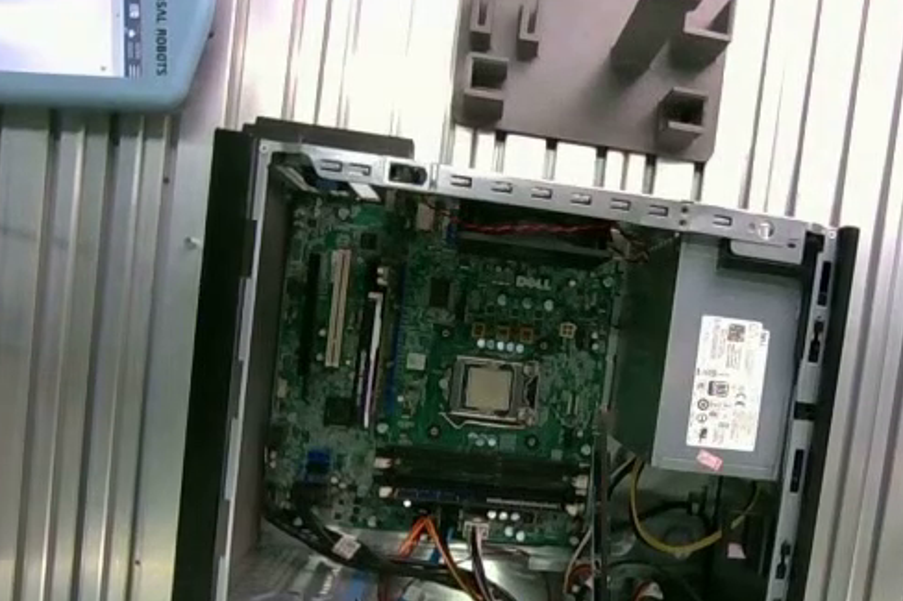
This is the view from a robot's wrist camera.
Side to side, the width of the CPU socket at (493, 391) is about 6.4 centimetres.
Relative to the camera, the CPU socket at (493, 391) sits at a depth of 55.7 centimetres.
